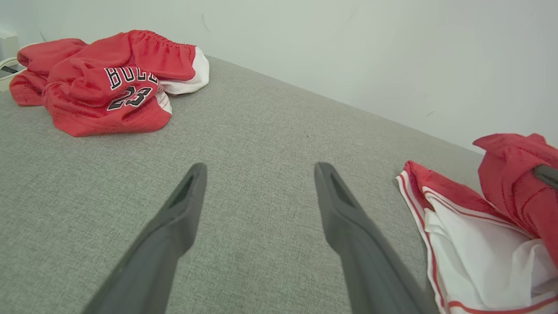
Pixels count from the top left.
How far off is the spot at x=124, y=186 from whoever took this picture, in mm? Approximately 191 millimetres
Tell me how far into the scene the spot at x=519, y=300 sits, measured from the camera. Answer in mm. Approximately 197 millimetres
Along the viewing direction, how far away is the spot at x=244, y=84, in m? Approximately 0.38 metres
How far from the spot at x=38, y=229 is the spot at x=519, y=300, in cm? Approximately 32 centimetres
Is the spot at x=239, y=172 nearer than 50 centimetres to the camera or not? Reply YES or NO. YES
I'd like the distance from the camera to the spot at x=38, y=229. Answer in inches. Approximately 6 inches
